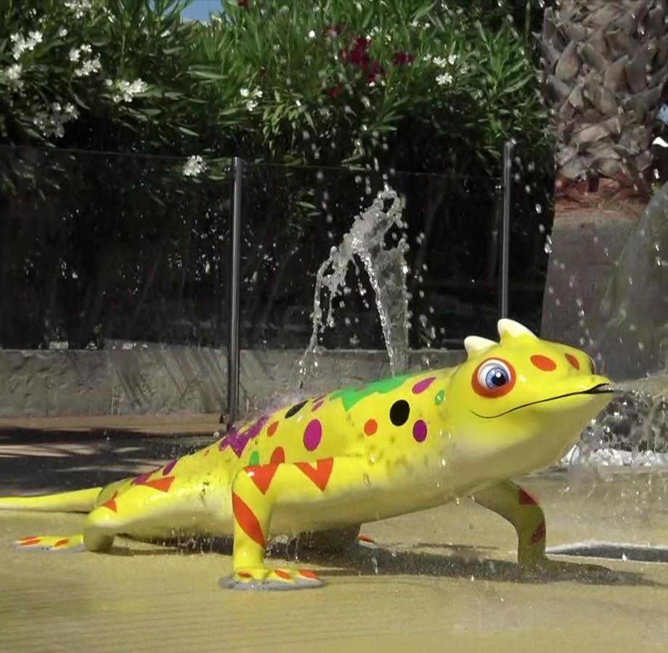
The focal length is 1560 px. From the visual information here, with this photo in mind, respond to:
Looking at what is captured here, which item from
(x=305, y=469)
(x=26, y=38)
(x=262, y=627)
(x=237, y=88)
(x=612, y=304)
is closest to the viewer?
(x=262, y=627)

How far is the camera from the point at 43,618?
217 inches

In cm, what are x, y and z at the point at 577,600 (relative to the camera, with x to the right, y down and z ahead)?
(94, 105, 598)

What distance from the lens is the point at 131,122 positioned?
14922 millimetres

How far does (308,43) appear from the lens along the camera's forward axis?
16.9 metres

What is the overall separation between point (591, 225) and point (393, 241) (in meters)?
3.27

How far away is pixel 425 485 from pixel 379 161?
35.8 feet

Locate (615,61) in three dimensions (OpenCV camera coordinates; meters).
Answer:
(2.25, -2.12, 12.45)

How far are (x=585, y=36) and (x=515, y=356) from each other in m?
6.91

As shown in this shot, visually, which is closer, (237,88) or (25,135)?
(25,135)

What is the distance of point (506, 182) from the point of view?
15438 millimetres

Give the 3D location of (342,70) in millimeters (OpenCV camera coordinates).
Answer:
(90, -2745, 16703)

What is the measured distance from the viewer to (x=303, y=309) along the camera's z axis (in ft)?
48.6

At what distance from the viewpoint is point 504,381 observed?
19.4 feet

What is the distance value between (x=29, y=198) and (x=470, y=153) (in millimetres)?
5657

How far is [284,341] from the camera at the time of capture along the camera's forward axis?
579 inches

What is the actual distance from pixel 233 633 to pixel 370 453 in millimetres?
1324

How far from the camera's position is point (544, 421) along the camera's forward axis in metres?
5.83

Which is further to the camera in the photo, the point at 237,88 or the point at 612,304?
the point at 237,88

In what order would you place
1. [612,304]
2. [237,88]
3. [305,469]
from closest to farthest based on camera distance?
1. [305,469]
2. [612,304]
3. [237,88]

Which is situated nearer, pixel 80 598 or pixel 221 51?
pixel 80 598

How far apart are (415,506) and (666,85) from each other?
8.03 meters

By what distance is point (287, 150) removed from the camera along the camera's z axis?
54.9 ft
